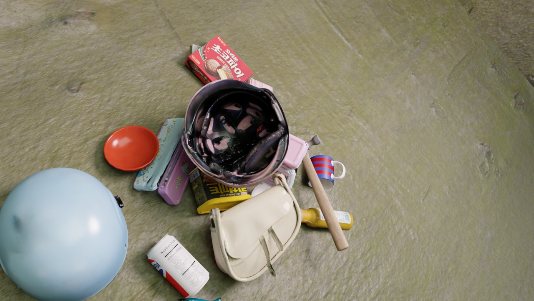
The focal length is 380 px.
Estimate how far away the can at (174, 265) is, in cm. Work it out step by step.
Edge pixels: (156, 243), (201, 289)
True size across the view ≈ 13.8 cm
Size in the image = √((201 - 156)² + (289 - 243)²) = 64 px
Depth = focal length · true size / size in the image = 380 · 13.8 / 64 = 81.9 cm
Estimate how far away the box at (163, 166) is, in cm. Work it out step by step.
Edge pixels: (183, 117), (151, 191)
True size across the view ≈ 19.5 cm
Size in the image = √((183 - 151)² + (191 - 117)²) = 81 px
Depth = focal length · true size / size in the image = 380 · 19.5 / 81 = 91.5 cm
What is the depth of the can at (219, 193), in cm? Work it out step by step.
Edge pixels: (193, 193), (249, 194)
True size across the view ≈ 13.8 cm
Size in the image = √((249 - 193)² + (194 - 193)²) = 56 px
Depth = focal length · true size / size in the image = 380 · 13.8 / 56 = 93.6 cm
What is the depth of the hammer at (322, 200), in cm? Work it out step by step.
Edge pixels: (308, 141), (338, 250)
True size across the view ≈ 30.7 cm
Size in the image = √((338 - 308)² + (250 - 141)²) = 113 px
Depth = focal length · true size / size in the image = 380 · 30.7 / 113 = 103.2 cm
